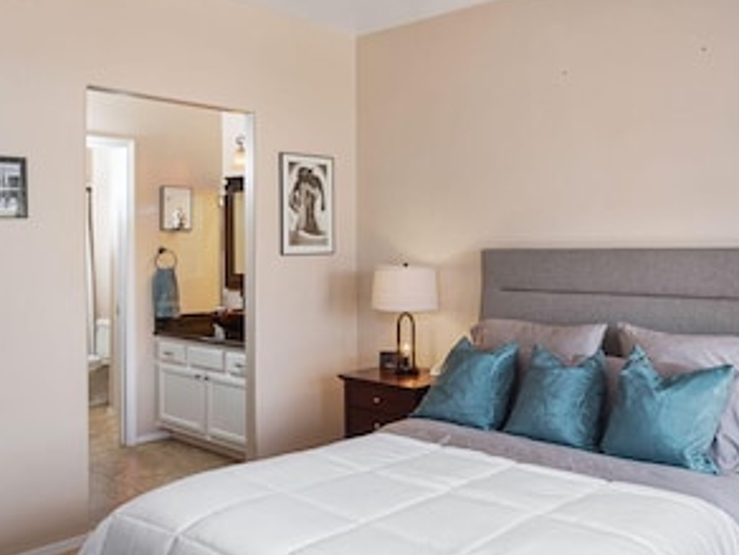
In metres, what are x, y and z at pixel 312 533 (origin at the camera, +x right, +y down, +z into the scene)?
(-0.15, 0.67, 1.95)

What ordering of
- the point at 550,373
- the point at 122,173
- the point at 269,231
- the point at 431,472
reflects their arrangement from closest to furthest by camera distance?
the point at 431,472 < the point at 550,373 < the point at 269,231 < the point at 122,173

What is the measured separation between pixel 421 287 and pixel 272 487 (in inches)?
80.3

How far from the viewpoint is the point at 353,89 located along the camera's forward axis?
4.92 m

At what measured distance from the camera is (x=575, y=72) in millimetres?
3854

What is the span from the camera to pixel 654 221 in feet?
11.8

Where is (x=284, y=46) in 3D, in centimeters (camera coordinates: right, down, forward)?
(-52, -141, 445)

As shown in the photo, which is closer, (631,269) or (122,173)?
(631,269)

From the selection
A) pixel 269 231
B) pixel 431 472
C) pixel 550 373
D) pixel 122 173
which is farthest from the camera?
pixel 122 173

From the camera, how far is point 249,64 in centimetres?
425

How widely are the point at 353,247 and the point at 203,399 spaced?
4.90 ft

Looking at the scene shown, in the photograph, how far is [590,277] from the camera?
3.69 metres

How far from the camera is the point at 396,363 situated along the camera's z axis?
432 cm

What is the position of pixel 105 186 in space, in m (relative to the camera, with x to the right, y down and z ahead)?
(-2.22, -0.77, 6.07)

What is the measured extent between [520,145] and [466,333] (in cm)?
113

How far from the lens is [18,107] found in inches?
128

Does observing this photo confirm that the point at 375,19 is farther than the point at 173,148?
No

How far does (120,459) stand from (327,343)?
64.9 inches

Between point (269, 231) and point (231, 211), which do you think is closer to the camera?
point (269, 231)

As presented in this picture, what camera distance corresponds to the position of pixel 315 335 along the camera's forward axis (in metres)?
4.72

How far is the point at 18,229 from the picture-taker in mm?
3280

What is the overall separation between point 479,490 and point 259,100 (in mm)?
2804

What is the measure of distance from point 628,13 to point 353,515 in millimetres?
2846
